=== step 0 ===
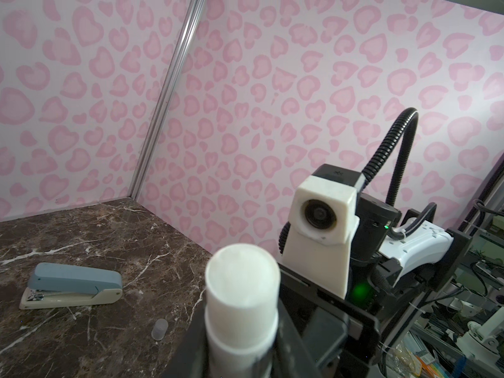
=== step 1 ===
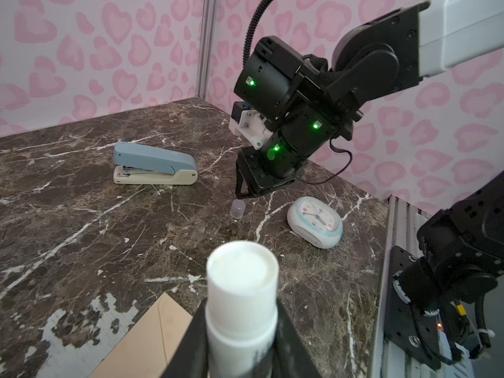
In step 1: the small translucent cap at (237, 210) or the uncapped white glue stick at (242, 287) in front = the uncapped white glue stick
